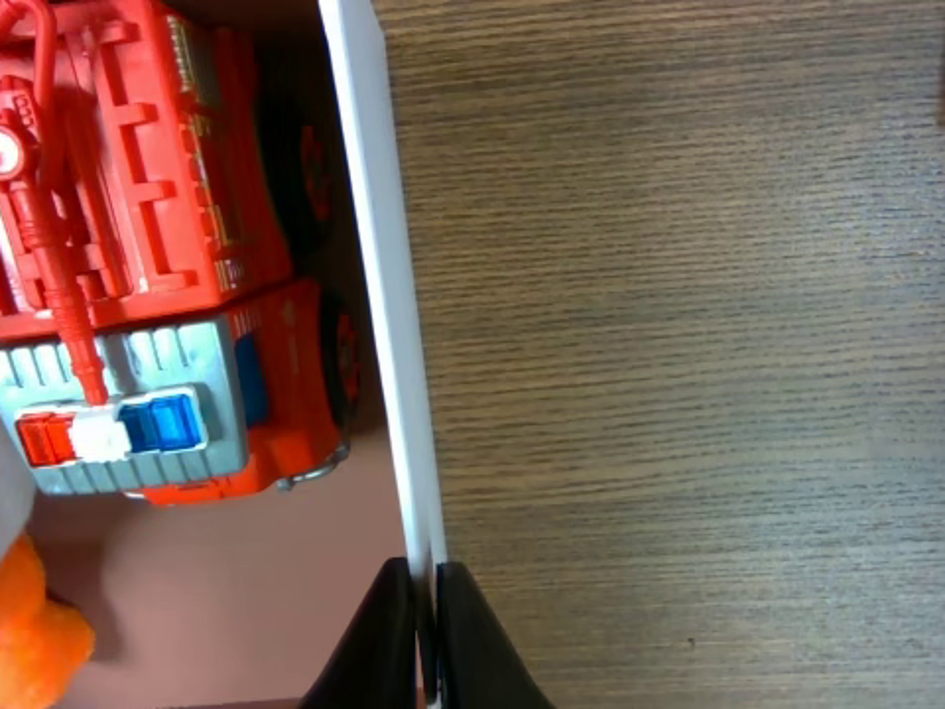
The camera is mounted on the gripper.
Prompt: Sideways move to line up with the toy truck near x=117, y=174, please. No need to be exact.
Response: Probably 0.05 m left.

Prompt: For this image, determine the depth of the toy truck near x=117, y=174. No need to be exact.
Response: The toy truck near x=117, y=174 sits about 0.10 m away.

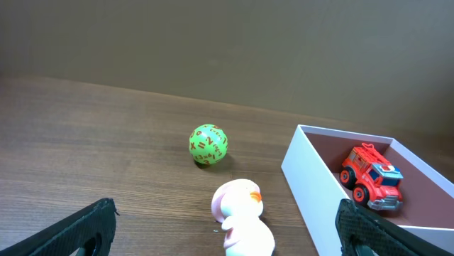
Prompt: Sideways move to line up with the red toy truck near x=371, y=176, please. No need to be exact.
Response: Probably 0.23 m right.

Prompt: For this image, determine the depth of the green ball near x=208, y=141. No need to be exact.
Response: The green ball near x=208, y=141 sits about 0.35 m away.

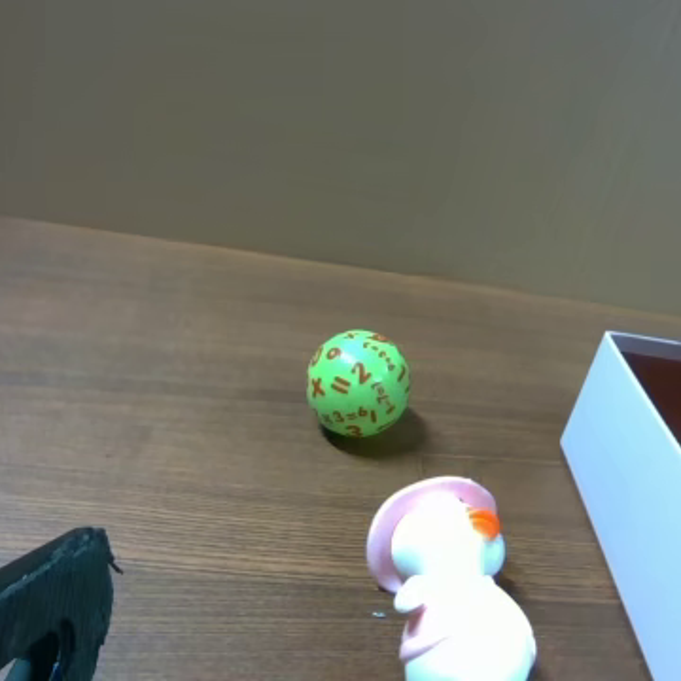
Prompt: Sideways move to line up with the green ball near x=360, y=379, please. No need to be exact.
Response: Probably 0.03 m left.

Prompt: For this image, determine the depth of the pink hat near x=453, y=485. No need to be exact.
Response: The pink hat near x=453, y=485 sits about 0.30 m away.

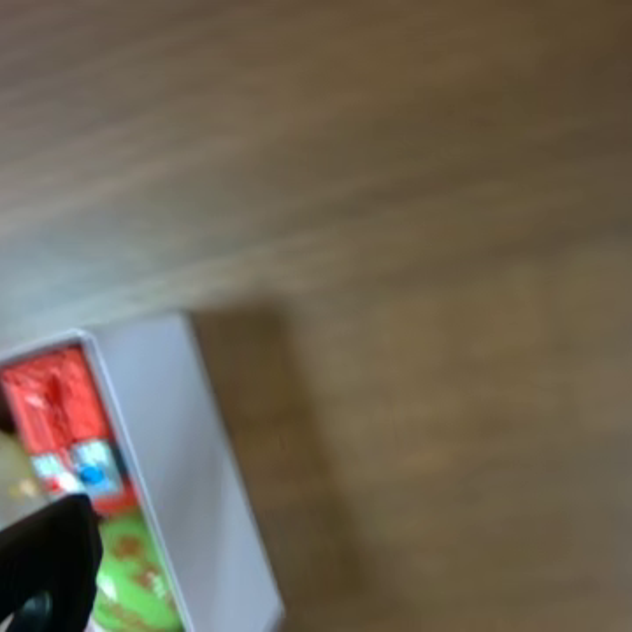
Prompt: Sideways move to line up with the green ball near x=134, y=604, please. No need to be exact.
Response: Probably 0.12 m left.

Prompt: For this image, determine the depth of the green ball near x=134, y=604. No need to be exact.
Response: The green ball near x=134, y=604 sits about 0.26 m away.

